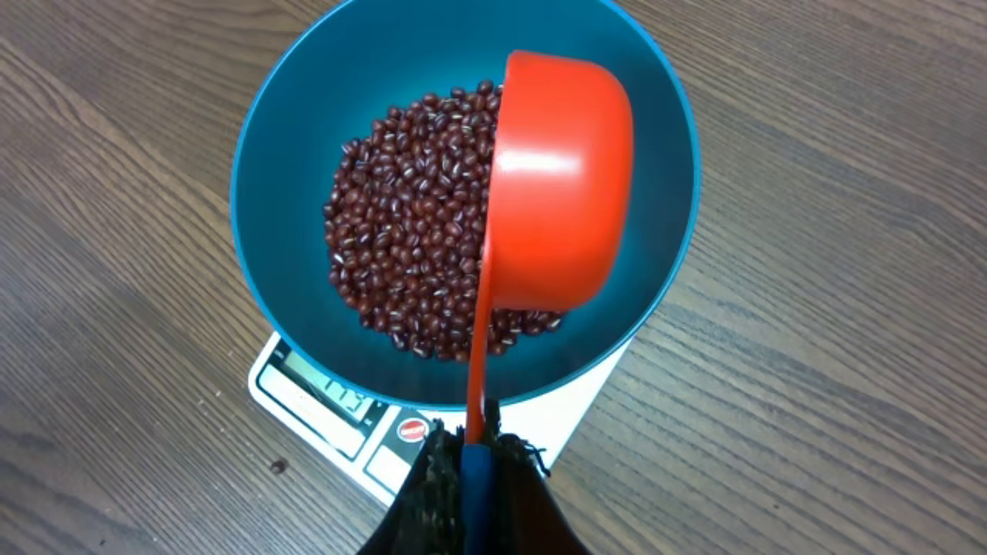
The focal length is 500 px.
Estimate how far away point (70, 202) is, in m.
0.31
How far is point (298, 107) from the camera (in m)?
0.20
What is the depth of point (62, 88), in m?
0.33
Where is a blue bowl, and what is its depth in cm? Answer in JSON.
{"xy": [389, 51], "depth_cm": 21.4}
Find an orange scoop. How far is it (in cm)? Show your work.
Pixel: (563, 151)
Endpoints: (485, 246), (613, 263)
Size in pixels = sqrt((613 - 485)^2 + (263 - 246)^2) = 129 px
Real size ≈ 2.8 cm
Depth = focal length * real size / size in pixels = 500 * 2.8 / 129 = 10.9 cm
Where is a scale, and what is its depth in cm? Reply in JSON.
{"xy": [367, 432], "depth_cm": 24.4}
